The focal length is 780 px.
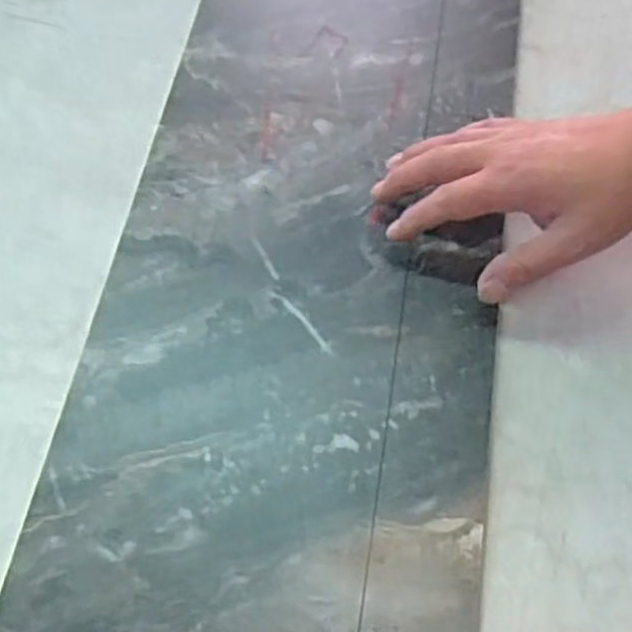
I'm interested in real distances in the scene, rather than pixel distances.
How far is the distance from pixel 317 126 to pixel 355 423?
0.23 metres

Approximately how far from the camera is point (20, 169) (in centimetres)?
56.5

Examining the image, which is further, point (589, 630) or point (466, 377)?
point (466, 377)

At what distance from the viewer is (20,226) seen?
54.4cm

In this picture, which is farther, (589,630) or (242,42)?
(242,42)

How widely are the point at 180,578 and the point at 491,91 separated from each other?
1.351 feet

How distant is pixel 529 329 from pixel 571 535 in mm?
133

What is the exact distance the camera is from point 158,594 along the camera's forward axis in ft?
1.37

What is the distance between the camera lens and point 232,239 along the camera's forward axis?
0.53 metres

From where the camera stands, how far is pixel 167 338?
0.49 meters

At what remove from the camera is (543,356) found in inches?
19.55

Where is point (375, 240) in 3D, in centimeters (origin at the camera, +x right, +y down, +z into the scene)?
(4.0, -5.1, 52.6)

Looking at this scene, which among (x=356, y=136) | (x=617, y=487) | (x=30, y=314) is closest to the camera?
(x=617, y=487)

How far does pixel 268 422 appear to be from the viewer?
1.519 feet

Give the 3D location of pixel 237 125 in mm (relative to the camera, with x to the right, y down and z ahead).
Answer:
(-59, -141, 575)

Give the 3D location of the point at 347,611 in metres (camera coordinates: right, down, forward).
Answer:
(0.017, 0.157, 0.413)

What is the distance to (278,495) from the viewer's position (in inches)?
17.42

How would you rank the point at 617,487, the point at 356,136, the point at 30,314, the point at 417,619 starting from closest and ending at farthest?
the point at 417,619
the point at 617,487
the point at 30,314
the point at 356,136

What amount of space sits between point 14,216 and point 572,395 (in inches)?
15.60

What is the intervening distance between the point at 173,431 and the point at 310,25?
1.142 feet

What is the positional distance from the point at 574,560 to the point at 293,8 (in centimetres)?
46.1

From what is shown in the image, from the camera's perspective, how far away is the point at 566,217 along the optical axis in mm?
446

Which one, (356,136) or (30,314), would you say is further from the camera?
(356,136)
